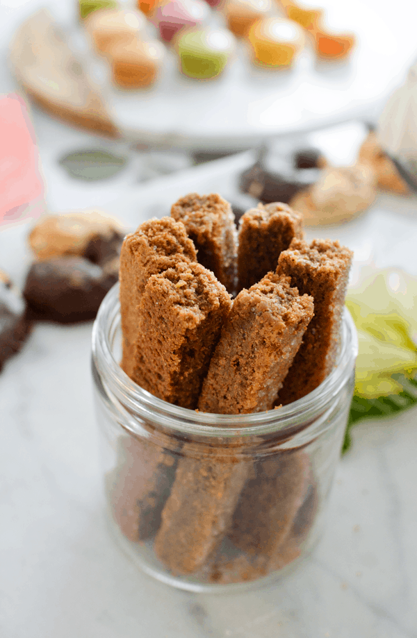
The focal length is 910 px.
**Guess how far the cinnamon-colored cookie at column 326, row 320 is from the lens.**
I'd say 27 centimetres.

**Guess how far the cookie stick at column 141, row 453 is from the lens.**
I'd say 29 centimetres.

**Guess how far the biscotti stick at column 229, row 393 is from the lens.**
I'd say 26 centimetres.

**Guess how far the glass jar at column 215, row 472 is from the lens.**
I'd say 28 centimetres.

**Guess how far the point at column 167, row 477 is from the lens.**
I'd say 29 centimetres.

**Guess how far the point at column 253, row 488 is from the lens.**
I'd say 28 centimetres.

